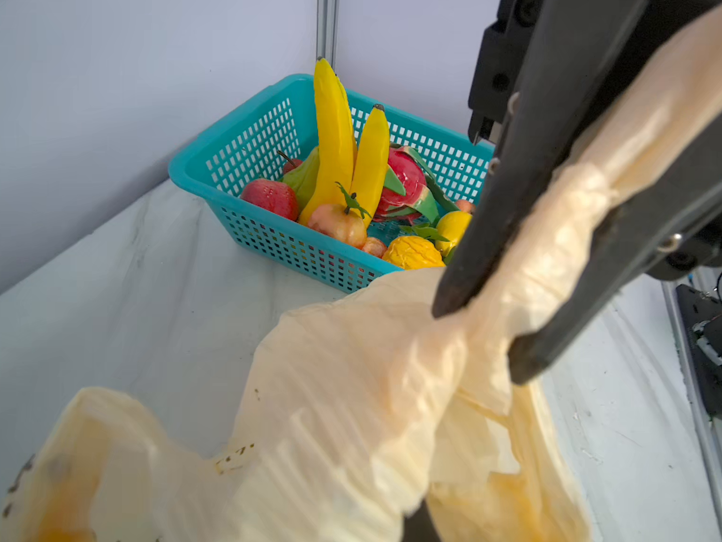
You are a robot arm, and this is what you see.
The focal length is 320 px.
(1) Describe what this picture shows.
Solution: A dark two-fingered gripper holds a crumpled cream-coloured plastic bag over a white marbled surface, with a teal basket of colourful fruit, including bananas, behind it.
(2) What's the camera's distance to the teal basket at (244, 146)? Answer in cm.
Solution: Around 38.1 cm.
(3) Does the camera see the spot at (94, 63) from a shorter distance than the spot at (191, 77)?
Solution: Yep.
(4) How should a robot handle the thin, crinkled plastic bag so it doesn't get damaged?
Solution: Pinch a gathered fold of it and lift slowly, keeping it clear of anything that could snag or tear it.
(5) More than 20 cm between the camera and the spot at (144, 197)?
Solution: Yep.
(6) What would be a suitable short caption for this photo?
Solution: Gripper holding a plastic bag near a fruit basket
